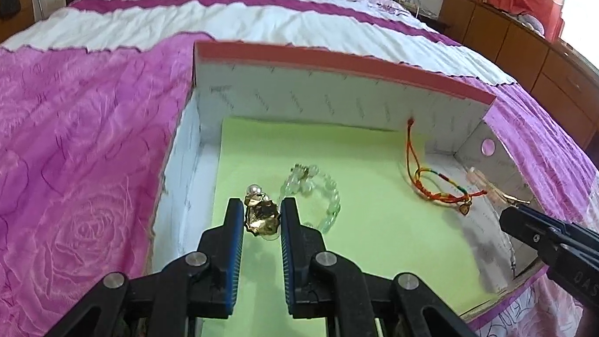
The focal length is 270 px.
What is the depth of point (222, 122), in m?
0.207
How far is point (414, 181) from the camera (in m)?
0.198
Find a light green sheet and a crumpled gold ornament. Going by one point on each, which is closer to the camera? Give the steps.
Light green sheet: pixel (374, 234), depth ≈ 16.2 cm
Crumpled gold ornament: pixel (262, 219), depth ≈ 11.4 cm
Comparison: 11.4 < 16.2
Answer: crumpled gold ornament
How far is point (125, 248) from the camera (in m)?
0.129
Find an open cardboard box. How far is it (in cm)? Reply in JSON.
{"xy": [352, 81], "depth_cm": 18.3}
